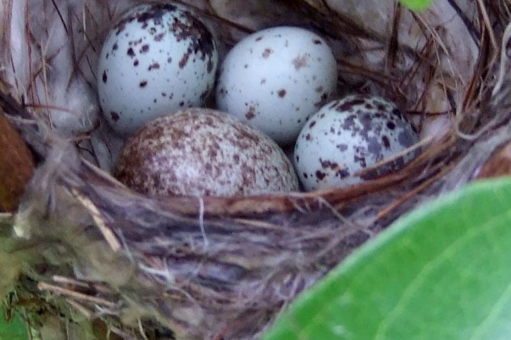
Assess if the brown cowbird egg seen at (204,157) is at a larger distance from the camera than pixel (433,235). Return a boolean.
True

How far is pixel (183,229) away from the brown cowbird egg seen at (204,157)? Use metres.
approx 0.024 m

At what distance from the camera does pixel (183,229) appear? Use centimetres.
Pixel (183,229) sits about 13.7 cm away.

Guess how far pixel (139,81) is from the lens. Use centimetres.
17.9 cm.

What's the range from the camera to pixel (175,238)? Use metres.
Estimated at 0.135 m.

